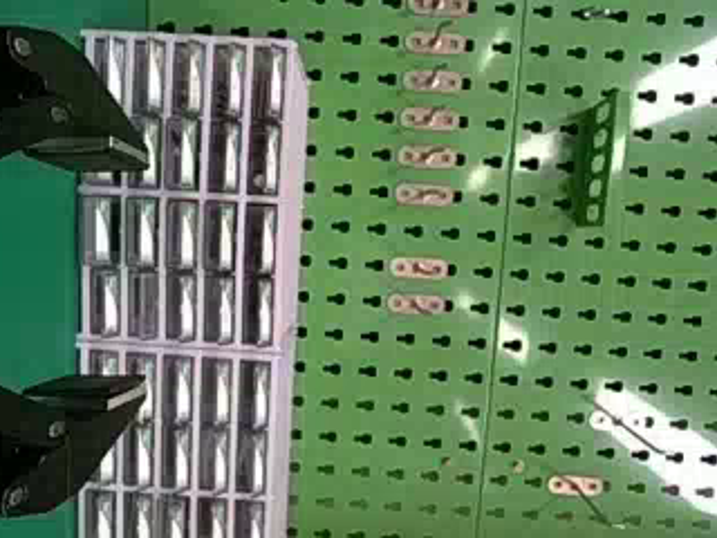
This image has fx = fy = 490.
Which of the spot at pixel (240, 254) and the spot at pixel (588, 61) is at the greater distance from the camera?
The spot at pixel (588, 61).

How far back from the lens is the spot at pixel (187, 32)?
26.5 inches.

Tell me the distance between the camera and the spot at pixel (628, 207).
27.2 inches.

